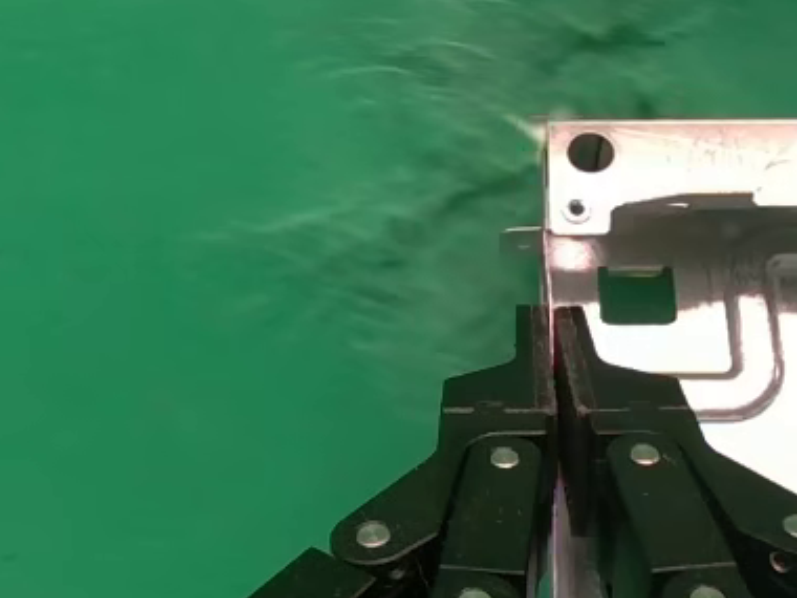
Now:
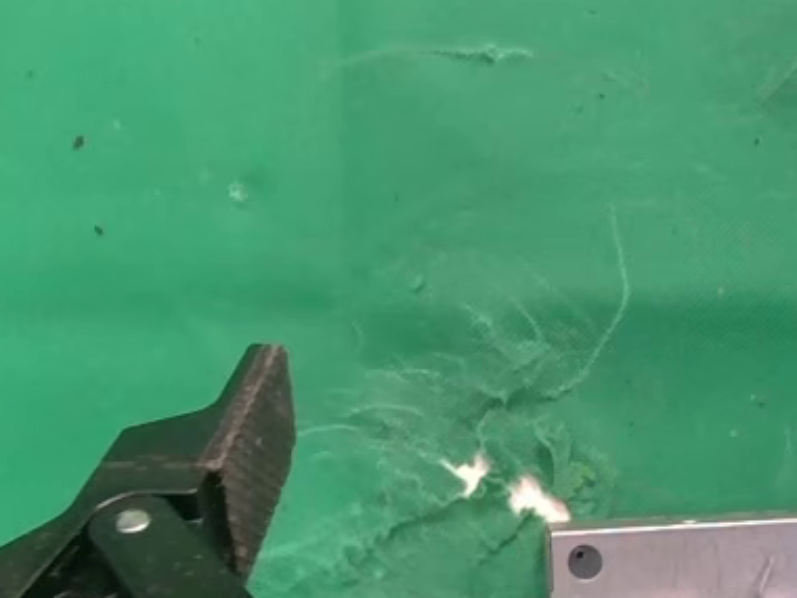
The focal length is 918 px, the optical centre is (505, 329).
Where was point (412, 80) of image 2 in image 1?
out of view
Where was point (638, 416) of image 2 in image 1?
[774, 70]
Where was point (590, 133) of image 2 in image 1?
out of view
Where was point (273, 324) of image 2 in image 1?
out of view
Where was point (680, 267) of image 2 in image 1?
out of view
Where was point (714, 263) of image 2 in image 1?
out of view
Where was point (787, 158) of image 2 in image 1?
out of view
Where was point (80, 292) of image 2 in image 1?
out of view
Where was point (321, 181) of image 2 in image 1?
out of view
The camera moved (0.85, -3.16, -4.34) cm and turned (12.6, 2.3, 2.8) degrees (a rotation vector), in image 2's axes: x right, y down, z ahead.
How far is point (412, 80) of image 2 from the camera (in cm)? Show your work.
Same point in image 1: out of view, so can't triangulate
Estimated depth ~ 22.8 cm
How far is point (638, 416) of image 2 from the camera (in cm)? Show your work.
Same point in image 1: (774, 70)
Lens distortion: small
With the camera's turn undone = (774, 70) rotated by (-12.6, -2.3, -2.8) degrees = (718, 269)
Disparity in y = 269 - 416 = -147 px
Pixels from centre = 269 - 329 = -60 px
Depth = (focal length * move down - pixels from centre * move ahead) / disparity = (918 * (-3.16) - (-60) * (-4.34)) / (-147) = (-2900.88 - 260.4) / (-147) = -3161.28 / (-147) = 21.5 cm
